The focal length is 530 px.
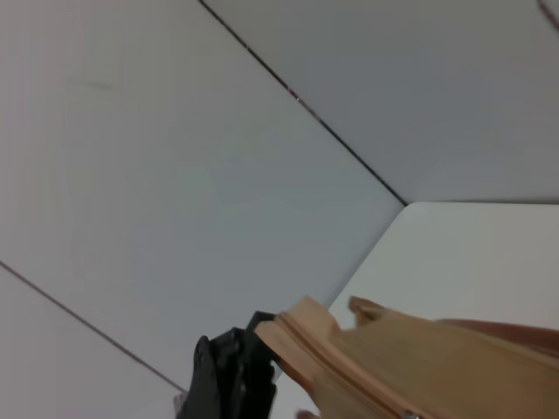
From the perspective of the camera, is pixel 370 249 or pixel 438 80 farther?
pixel 370 249

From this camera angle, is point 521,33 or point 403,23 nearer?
point 521,33

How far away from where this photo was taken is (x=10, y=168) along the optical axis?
2.046 ft

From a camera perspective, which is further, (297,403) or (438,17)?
(297,403)

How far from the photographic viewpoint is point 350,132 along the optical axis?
0.734 metres

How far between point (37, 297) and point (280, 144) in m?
0.366

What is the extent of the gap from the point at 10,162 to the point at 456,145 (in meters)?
0.514

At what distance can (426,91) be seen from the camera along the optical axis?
0.548m

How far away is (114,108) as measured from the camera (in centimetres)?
66.4

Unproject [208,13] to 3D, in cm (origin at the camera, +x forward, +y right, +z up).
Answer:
(69.7, -10.1, 25.8)

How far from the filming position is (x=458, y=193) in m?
0.683

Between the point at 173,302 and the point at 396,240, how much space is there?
31.9 cm

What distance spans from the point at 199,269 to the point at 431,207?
331mm

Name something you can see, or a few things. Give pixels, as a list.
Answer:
- bag (301, 336)

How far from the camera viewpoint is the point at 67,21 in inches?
25.26

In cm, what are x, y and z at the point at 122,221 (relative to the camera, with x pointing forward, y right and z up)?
(67.1, -20.6, -1.3)

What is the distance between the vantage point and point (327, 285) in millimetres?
778

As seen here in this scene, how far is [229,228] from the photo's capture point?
2.369 feet
